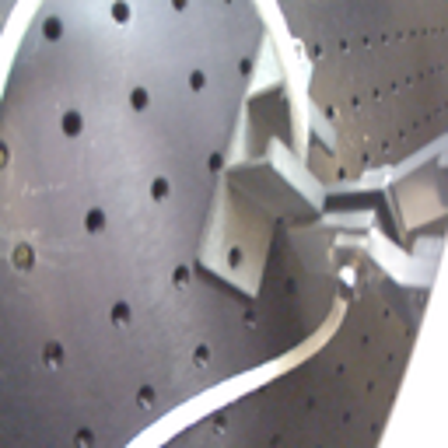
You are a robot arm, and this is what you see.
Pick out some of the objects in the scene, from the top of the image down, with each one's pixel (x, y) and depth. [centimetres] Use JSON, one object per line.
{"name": "white tube", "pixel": [271, 15], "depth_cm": 10.3}
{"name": "grey metal bracket", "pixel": [260, 180], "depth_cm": 12.4}
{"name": "grey metal bracket", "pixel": [421, 180], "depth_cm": 10.1}
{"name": "grey metal bracket", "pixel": [337, 239], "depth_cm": 10.9}
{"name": "white tube", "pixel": [176, 421], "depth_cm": 11.8}

